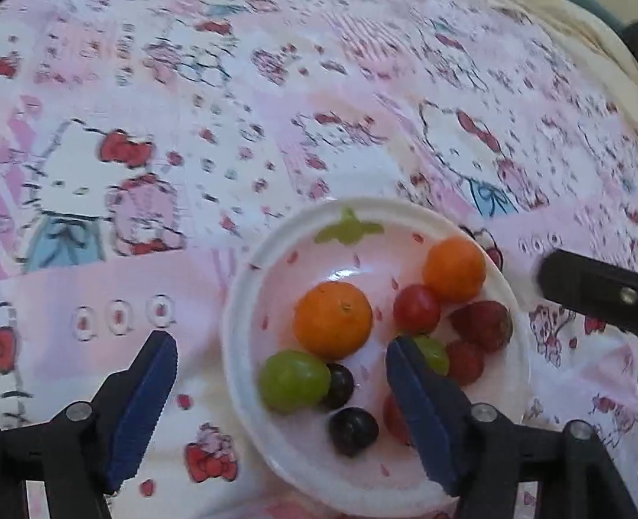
**Question:** distance camera the point at (548,23)
Answer in meters. Round it.
**Answer:** 0.64 meters from the camera.

**Question:** Work out how much farther the point at (513,150) lies from the camera than the point at (292,160) does. Answer in meters. Round it.
**Answer:** It's 0.08 meters farther away.

**Question:** Tell me the distance from the viewpoint to the point at (441,295). Answer in meters. Round it.
**Answer:** Roughly 0.22 meters from the viewpoint.

**Question:** Camera-to-point at (84,416) range, in meters? Round it.
**Answer:** Approximately 0.07 meters.

**Question:** Relative to the camera, is the point at (271,116) nearer than the point at (72,435)? Yes or no?
**Answer:** no

**Question:** What is the distance between the point at (513,150) and the point at (548,23), measured point to point, in meters? Round it.
**Answer:** I'd say 0.68 meters.

